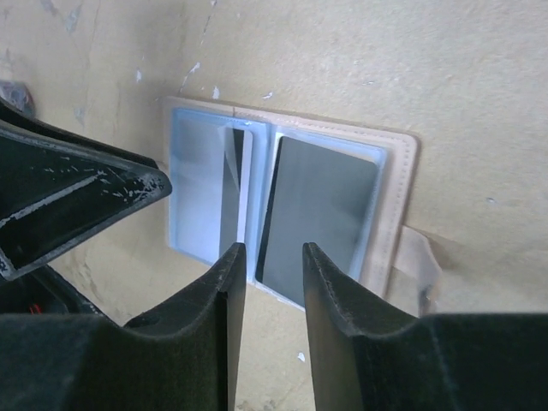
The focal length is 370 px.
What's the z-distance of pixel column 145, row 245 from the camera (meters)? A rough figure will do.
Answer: Its depth is about 0.29 meters.
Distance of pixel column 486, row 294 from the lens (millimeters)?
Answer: The depth is 156 millimeters.
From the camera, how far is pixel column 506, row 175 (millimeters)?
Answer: It's roughly 143 millimeters from the lens.
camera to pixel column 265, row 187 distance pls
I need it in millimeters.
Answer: The camera is 207 millimeters from pixel column 265, row 187.
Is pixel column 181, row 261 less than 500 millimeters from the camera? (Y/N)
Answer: Y
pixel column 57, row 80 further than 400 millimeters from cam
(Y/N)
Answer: N
